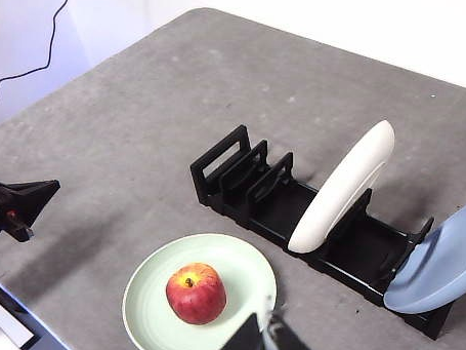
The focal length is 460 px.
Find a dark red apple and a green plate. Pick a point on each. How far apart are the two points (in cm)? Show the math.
Dark red apple: pixel (194, 288), depth ≈ 54.7 cm
Green plate: pixel (178, 344), depth ≈ 57.2 cm
Offset across the image ≈ 7.5 cm
Depth offset = 57.2 - 54.7 = 2.5 cm
Distance = √(offset across the image² + depth offset²) = √(7.5² + 2.5²) = 7.9 cm
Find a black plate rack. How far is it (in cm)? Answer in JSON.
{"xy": [363, 253], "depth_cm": 64.0}
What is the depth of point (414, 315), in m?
0.560
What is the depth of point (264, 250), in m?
0.661
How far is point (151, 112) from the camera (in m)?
0.877
